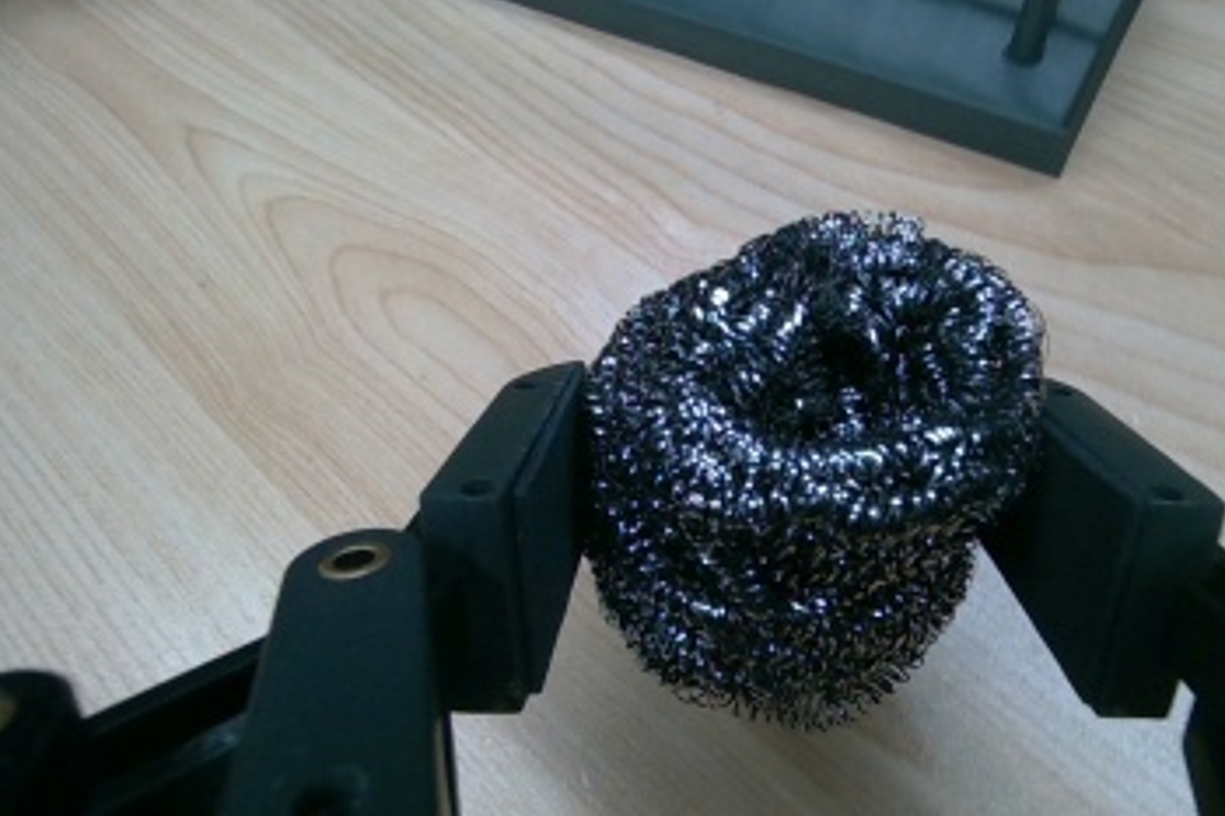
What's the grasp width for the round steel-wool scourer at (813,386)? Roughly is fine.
My estimate is 5 cm.
